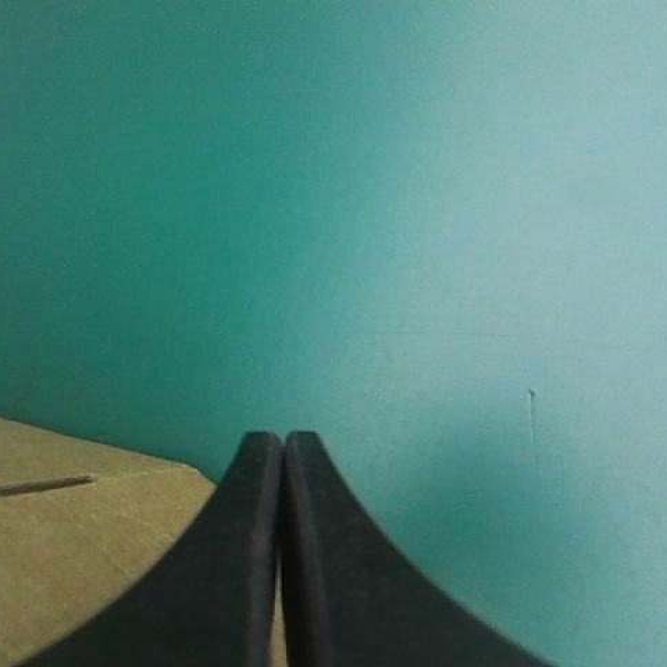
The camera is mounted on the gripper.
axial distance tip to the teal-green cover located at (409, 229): 16 centimeters.
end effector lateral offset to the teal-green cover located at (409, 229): Right 5 centimeters.
